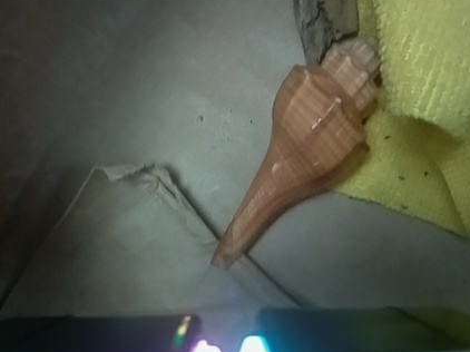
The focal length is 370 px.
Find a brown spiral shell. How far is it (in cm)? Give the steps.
Location: (304, 150)
Opposite edges: (269, 145), (348, 176)
Apparent size = √((348 - 269)² + (176 - 145)²) = 85 px
Physical size ≈ 2.7 cm
Depth = focal length · physical size / apparent size = 370 · 2.7 / 85 = 11.8 cm
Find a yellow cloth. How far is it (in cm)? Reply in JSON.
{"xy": [456, 61], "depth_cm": 8.2}
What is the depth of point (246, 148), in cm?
13.4
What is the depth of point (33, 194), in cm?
14.2
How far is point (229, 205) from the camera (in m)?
0.135
